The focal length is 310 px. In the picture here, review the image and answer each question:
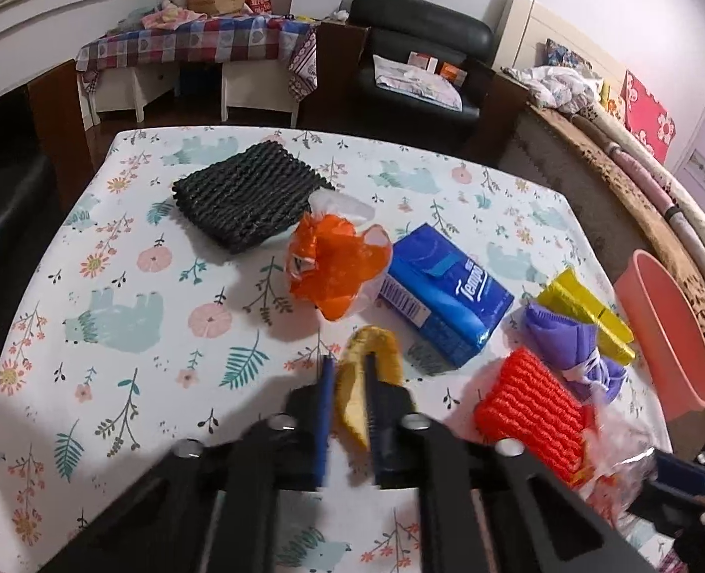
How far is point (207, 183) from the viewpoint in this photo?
0.177m

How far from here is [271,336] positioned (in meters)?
0.146

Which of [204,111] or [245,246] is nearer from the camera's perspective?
[245,246]

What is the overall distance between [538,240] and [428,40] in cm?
157.0

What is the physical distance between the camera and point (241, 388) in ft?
0.416

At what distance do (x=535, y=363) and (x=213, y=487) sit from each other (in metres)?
0.159

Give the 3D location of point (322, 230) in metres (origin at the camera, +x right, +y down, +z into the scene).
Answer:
(-0.013, -0.024, 0.129)

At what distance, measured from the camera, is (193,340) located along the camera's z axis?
13.4cm

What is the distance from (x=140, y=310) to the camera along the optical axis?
0.442ft

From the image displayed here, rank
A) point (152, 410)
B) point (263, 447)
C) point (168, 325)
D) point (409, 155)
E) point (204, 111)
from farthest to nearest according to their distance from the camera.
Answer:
1. point (204, 111)
2. point (409, 155)
3. point (168, 325)
4. point (152, 410)
5. point (263, 447)

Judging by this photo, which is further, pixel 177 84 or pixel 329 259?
pixel 177 84

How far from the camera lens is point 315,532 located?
3.69 inches

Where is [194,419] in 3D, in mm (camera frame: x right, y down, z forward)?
(-69, 58, 112)

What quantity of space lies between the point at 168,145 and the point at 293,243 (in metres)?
0.190

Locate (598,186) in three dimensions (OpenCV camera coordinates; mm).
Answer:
(733, -293, 656)

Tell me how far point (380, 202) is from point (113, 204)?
20.6 cm

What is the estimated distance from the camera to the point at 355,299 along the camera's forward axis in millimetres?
137

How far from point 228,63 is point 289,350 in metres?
1.402

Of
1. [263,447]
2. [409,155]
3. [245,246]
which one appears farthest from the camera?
[409,155]

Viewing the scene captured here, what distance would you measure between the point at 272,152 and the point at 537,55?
1957mm

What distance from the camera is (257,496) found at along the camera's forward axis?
2.01 inches

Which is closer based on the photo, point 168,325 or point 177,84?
point 168,325

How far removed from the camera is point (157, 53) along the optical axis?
861 millimetres
